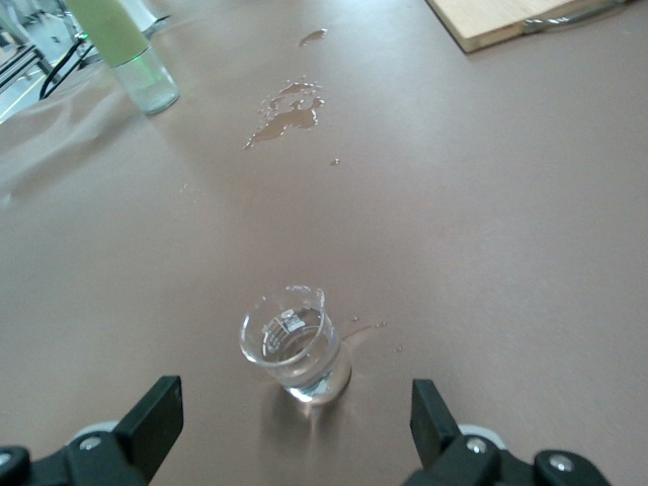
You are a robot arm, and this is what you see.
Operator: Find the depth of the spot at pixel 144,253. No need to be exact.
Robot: 39 cm.
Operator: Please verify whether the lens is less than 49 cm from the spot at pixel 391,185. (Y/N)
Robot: Y.
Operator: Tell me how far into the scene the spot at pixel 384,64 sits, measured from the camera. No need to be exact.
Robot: 49 cm.
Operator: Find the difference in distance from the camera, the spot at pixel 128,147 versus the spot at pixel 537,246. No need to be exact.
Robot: 33 cm.
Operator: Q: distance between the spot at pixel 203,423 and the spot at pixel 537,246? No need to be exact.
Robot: 24 cm.
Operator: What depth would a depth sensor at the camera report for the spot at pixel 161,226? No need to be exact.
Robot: 41 cm.
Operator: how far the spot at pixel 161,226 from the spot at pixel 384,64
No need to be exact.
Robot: 33 cm.
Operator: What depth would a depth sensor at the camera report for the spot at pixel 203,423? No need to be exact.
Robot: 25 cm.
